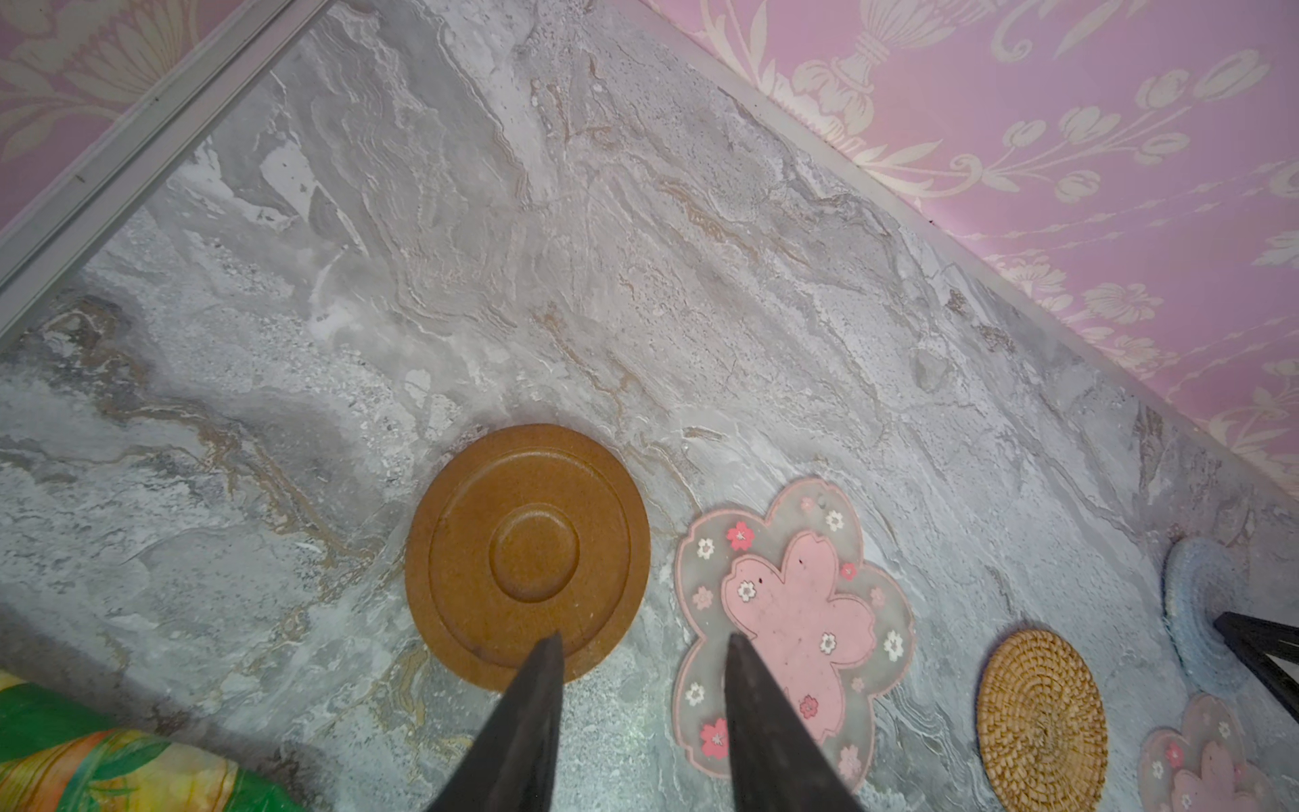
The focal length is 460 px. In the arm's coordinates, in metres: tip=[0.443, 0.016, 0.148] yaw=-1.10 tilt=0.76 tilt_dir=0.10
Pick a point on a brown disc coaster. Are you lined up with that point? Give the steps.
Brown disc coaster: pixel (530, 531)
Spot straight below the gripper: (555, 578)
Gap right in the image ≈ -0.012 m
Gap up in the image ≈ 0.020 m
Image right, in the arm's axes = (cos(yaw), sin(yaw)) = (cos(-1.10), sin(-1.10)) = (0.454, -0.891)
Image up, in the arm's axes = (-sin(yaw), cos(yaw)) = (0.891, 0.454)
Move = gap right × image right + gap up × image up = -0.012 × (0.454, -0.891) + 0.020 × (0.891, 0.454) = (0.012, 0.020) m
Goal = tip + move = (0.443, 0.016) + (0.012, 0.020) = (0.455, 0.036) m
Length of the move = √(0.012² + 0.020²) = 0.023 m
Lined up (within 0.02 m)? 0.023 ≥ 0.02, so no
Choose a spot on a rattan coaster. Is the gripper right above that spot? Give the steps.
Rattan coaster: pixel (1044, 742)
Spot straight below the gripper: (555, 578)
Gap right in the image ≈ 0.303 m
Gap up in the image ≈ -0.104 m
Image right, in the arm's axes = (cos(yaw), sin(yaw)) = (cos(-1.10), sin(-1.10)) = (0.454, -0.891)
Image up, in the arm's axes = (-sin(yaw), cos(yaw)) = (0.891, 0.454)
Move = gap right × image right + gap up × image up = 0.303 × (0.454, -0.891) + (-0.104) × (0.891, 0.454) = (0.045, -0.317) m
Goal = tip + move = (0.443, 0.016) + (0.045, -0.317) = (0.488, -0.301) m
Length of the move = √(0.045² + (-0.317)²) = 0.320 m
Lined up (within 0.02 m)? 0.320 ≥ 0.02, so no
